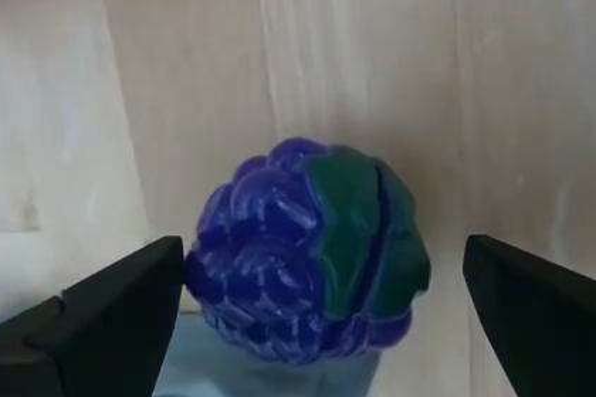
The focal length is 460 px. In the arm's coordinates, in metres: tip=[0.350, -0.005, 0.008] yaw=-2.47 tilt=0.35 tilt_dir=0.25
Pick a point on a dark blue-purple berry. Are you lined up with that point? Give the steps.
Dark blue-purple berry: pixel (307, 263)
Where the gripper would land: (328, 259)
Error right in the image ≈ 0.002 m
Error up in the image ≈ 0.010 m
Image right, in the arm's axes = (cos(yaw), sin(yaw)) = (cos(-2.47), sin(-2.47)) = (-0.783, -0.622)
Image up, in the arm's axes = (-sin(yaw), cos(yaw)) = (0.622, -0.783)
Move = error right × image right + error up × image up = 0.002 × (-0.783, -0.622) + 0.010 × (0.622, -0.783) = (0.005, -0.009) m
Goal = tip + move = (0.350, -0.005) + (0.005, -0.009) = (0.355, -0.014) m
Distance to move = √(0.005² + (-0.009)²) = 0.010 m
Lined up (within 0.02 m)? 0.010 < 0.02, so yes
